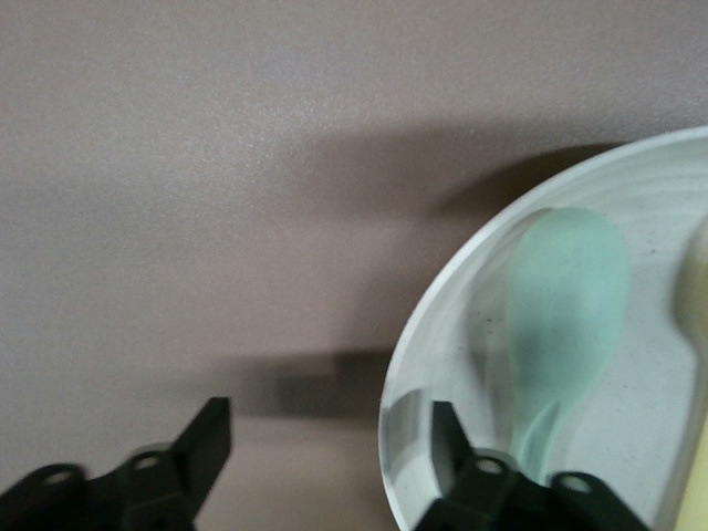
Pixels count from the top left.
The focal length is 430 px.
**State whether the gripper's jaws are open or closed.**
The jaws are open.

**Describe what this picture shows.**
A robot gripper's black fingers are near a round white dish holding a pale green spoon and a yellowish utensil on a plain greyish surface.

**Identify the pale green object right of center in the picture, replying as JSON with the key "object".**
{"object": "spoon"}

**How far away does the plate located at (415,354) sit from the point where this was shot?**
About 15.2 cm.

**depth of the spot at (86,142)**
Its depth is about 15.6 cm.

**camera to the spoon located at (564,310) distance pls**
The camera is 14.0 cm from the spoon located at (564,310).

**I want to know how far the plate located at (415,354) is from the spoon located at (564,310).**
Roughly 5.2 cm.

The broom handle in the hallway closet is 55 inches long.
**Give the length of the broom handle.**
The broom handle is 55 inches long.

